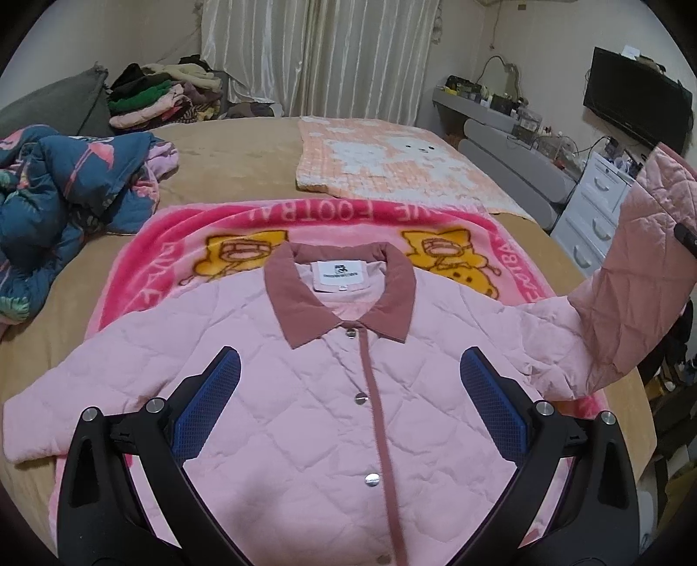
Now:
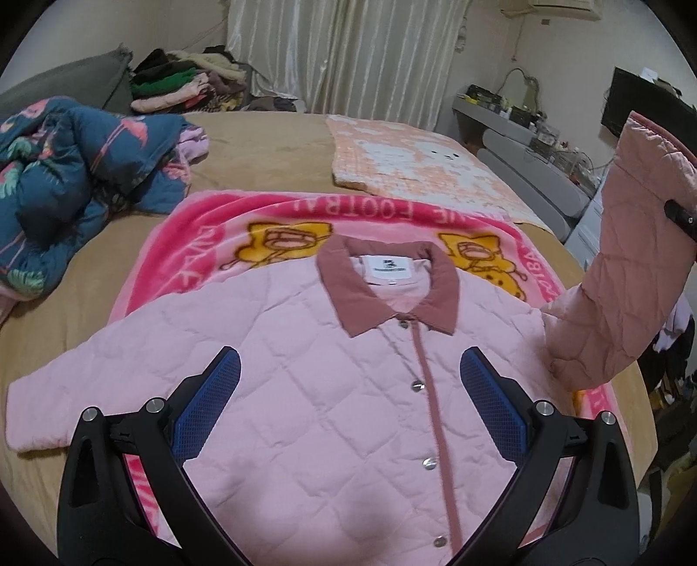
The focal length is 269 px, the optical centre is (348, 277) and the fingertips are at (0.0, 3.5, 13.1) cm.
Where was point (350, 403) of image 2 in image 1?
[289, 416]
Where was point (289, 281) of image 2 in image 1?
[236, 293]
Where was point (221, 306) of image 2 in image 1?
[173, 322]
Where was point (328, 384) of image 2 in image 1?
[268, 397]
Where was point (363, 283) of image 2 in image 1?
[309, 292]
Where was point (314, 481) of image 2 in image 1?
[251, 491]
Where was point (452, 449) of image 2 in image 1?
[397, 466]
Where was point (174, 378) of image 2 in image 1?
[129, 392]
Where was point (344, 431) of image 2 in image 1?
[282, 444]
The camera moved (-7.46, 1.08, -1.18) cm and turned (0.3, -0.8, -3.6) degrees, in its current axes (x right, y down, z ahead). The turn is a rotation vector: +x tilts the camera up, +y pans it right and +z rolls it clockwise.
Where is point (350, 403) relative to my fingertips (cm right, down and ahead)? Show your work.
In image 1: (289, 416)
Lens distortion: too large to triangulate
Depth ~ 27.8 cm
Right of the camera ~ 0.2 cm
Down from the camera ~ 14.1 cm
From the fingertips = (right, down, depth) - fingertips = (0.2, 14.1, 27.8) - (0.0, 3.5, 13.1) = (0.2, 10.6, 14.7) cm
Is that point where the fingertips would close? no
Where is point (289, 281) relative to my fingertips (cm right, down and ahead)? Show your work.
In image 1: (236, 293)
Lens distortion: too large to triangulate
Depth ~ 38.3 cm
Right of the camera = (x - centre x) * depth / focal length = (289 - 348) * 38.3 / 269 = -8.4 cm
Down from the camera = (y - centre y) * depth / focal length = (281 - 277) * 38.3 / 269 = 0.6 cm
From the fingertips = (right, down, depth) - fingertips = (-8.4, 0.6, 38.3) - (0.0, 3.5, 13.1) = (-8.4, -2.9, 25.2) cm
Is that point where the fingertips would close? no
